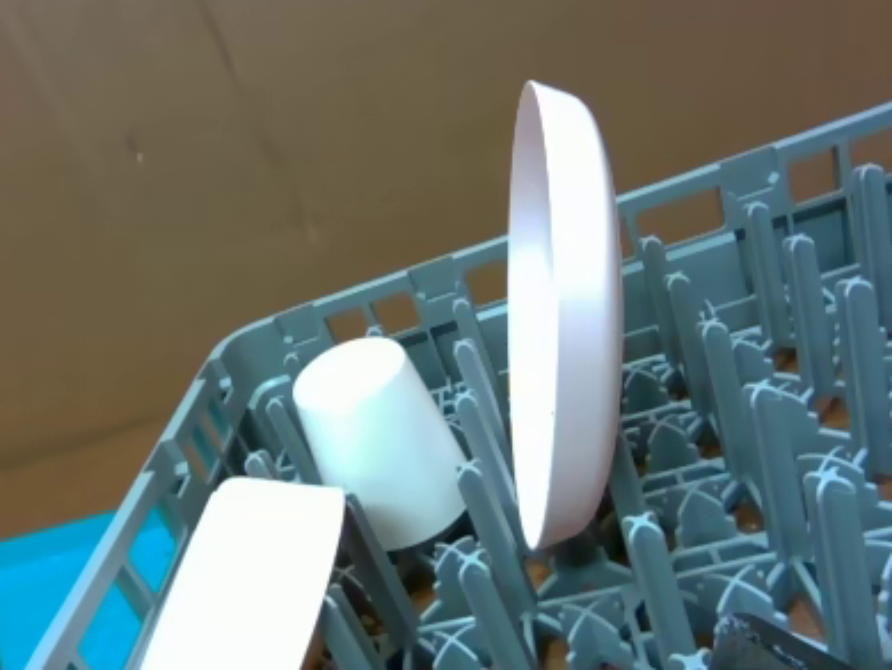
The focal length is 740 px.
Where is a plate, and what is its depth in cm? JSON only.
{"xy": [563, 312], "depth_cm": 21.0}
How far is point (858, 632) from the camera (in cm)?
21.8
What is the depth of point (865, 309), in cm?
27.9
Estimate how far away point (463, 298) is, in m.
0.460
